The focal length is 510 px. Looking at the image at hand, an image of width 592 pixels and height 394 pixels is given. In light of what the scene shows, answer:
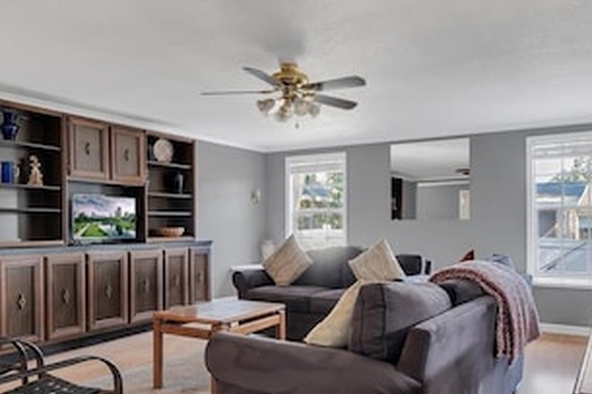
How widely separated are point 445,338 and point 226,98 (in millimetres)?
3579

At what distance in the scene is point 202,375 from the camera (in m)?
3.96

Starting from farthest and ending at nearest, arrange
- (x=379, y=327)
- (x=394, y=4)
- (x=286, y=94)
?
(x=286, y=94) → (x=394, y=4) → (x=379, y=327)

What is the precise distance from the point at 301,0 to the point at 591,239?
448cm

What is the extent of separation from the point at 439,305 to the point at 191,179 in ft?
15.9

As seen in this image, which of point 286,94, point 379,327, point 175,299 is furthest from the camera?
point 175,299

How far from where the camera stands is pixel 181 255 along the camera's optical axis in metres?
6.13

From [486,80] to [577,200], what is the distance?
2338mm

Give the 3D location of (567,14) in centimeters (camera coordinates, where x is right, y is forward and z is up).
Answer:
(157, 292, 104)

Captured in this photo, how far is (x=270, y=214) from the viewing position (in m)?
8.02

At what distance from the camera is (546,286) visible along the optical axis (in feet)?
18.4

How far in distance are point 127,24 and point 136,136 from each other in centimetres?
280

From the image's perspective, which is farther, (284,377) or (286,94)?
(286,94)

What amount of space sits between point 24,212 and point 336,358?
14.1 feet

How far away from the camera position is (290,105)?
379 cm

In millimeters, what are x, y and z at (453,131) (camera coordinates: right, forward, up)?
(1936, 6193, 789)

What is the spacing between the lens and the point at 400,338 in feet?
6.36

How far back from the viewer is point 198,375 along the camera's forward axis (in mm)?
3961

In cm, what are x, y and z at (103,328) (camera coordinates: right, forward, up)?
(-188, 521, -133)

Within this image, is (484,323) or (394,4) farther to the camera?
(394,4)

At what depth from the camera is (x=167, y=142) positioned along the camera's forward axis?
6.51 metres

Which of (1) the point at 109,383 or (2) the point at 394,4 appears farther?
(1) the point at 109,383

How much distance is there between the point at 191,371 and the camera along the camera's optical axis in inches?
160
